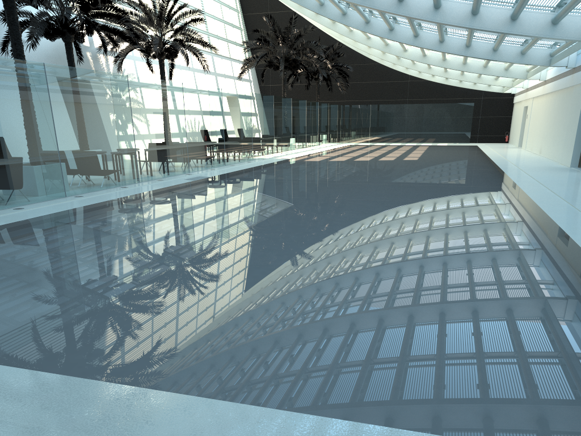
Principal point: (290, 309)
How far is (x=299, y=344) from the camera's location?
3656 mm

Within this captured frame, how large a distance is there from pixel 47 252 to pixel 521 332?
18.3ft

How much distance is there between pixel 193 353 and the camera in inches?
139

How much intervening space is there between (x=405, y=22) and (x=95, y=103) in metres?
12.6

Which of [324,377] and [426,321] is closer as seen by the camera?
[324,377]

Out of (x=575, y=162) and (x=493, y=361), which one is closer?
(x=493, y=361)

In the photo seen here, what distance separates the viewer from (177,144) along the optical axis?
1505 cm

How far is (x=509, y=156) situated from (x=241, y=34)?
79.5 ft

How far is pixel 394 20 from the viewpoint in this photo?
1844cm

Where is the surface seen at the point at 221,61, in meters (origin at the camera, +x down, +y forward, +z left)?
(-16.52, 32.90, 4.58)

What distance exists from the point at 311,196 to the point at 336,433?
8.92 meters

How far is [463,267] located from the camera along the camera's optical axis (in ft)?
18.2

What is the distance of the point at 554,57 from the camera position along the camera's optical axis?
1735cm

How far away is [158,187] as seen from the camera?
41.9ft

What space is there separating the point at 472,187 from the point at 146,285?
985 cm

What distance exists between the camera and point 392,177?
1460 cm

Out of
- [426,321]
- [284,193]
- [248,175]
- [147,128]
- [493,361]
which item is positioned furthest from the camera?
[248,175]

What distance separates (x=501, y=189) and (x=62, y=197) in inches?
397

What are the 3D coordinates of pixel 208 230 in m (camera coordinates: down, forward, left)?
(-1.21, 7.57, 1.25)

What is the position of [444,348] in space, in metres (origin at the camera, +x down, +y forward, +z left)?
(0.28, 3.58, -1.12)

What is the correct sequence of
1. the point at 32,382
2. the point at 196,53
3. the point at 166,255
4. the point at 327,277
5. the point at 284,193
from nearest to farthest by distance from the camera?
the point at 32,382, the point at 327,277, the point at 166,255, the point at 284,193, the point at 196,53

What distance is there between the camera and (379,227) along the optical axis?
766cm

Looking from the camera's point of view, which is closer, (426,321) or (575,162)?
(426,321)
